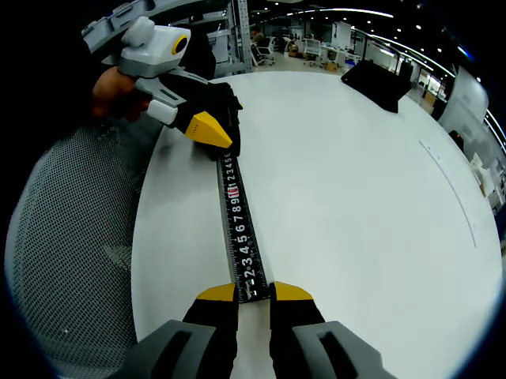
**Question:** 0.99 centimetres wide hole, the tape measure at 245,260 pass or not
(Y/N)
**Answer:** N.

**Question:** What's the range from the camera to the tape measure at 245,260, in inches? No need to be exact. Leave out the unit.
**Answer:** 5

